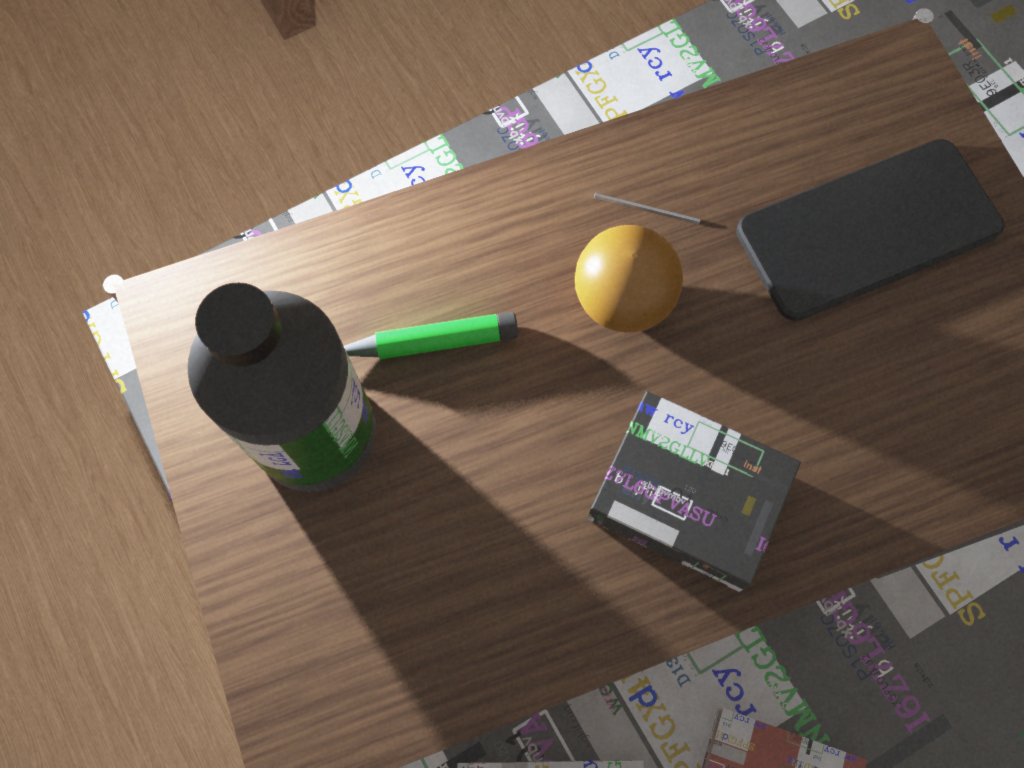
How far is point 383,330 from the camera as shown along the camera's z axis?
54.5cm

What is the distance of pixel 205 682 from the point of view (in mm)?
1583

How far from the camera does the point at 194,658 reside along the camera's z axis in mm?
1595

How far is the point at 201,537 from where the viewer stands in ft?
1.670

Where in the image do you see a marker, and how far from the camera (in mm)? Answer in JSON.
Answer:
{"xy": [436, 337], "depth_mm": 529}

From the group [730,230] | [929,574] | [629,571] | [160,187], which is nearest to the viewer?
[629,571]

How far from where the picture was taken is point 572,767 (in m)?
0.903

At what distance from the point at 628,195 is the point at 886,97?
6.70 inches

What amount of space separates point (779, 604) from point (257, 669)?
0.262 m

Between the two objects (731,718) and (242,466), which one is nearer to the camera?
(242,466)

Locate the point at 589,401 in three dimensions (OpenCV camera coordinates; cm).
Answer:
(4.2, 0.9, 53.2)

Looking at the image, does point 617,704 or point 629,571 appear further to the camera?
point 617,704

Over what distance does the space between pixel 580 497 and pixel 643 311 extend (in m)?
0.102

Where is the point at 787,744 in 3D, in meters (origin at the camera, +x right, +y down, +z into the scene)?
(0.251, 0.329, 0.901)

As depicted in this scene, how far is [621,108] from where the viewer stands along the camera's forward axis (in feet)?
3.746

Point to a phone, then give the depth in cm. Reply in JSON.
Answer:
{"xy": [868, 229], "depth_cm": 55.5}

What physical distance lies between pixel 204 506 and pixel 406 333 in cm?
13.8

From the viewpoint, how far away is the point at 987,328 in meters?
0.545

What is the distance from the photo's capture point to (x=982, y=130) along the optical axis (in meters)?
0.584
